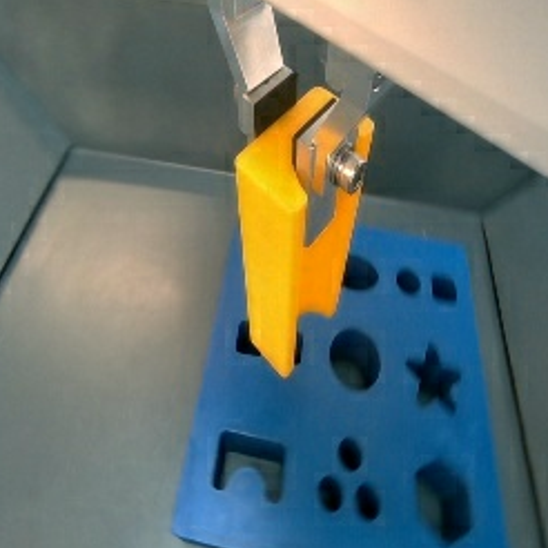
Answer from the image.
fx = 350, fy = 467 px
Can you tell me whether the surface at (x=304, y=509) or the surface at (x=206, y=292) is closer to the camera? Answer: surface at (x=304, y=509)
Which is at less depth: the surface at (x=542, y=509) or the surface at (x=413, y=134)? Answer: surface at (x=542, y=509)
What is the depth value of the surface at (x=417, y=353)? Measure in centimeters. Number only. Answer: 29.6
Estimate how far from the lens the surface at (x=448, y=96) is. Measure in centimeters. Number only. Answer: 6.8
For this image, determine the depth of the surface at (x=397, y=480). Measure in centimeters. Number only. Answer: 25.2
